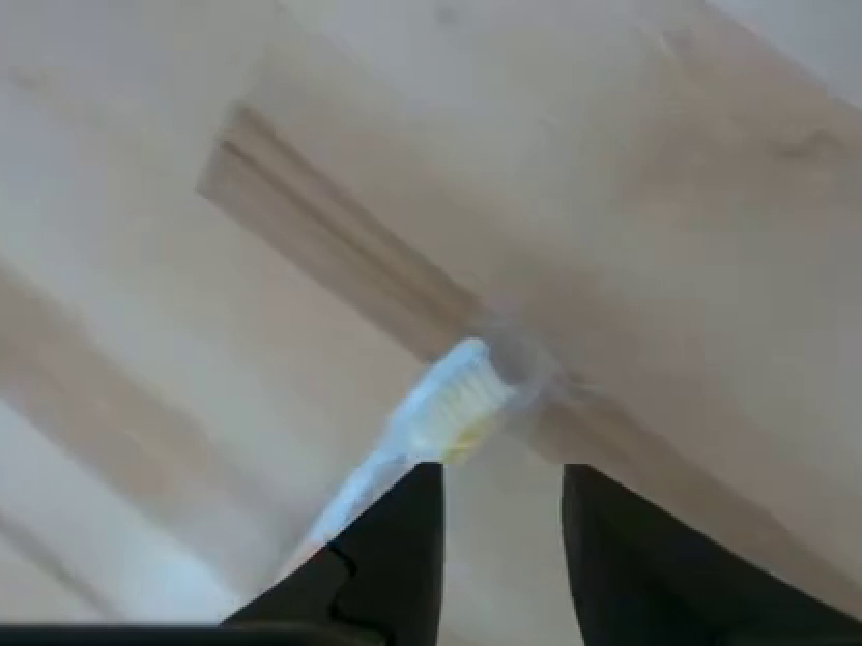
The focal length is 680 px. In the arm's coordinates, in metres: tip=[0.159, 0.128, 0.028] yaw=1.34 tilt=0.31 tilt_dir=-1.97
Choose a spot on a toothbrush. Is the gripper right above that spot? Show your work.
Toothbrush: at (450, 413)
Going straight down, the gripper lands at: (547, 403)
Error right in the picture ≈ -0.021 m
Error up in the picture ≈ -0.003 m
Picture right, in the arm's axes = (cos(yaw), sin(yaw)) = (cos(1.34), sin(1.34)) = (0.229, 0.973)
Picture up, in the arm's axes = (-sin(yaw), cos(yaw)) = (-0.973, 0.229)
Move = error right · picture right + error up · picture up = -0.021 · (0.229, 0.973) + (-0.003) · (-0.973, 0.229) = (-0.002, -0.021) m
Target = tip + move = (0.159, 0.128) + (-0.002, -0.021) = (0.157, 0.107) m
Distance to move = √((-0.002)² + (-0.021)²) = 0.021 m
Lined up (within 0.02 m)? 0.021 ≥ 0.02, so no
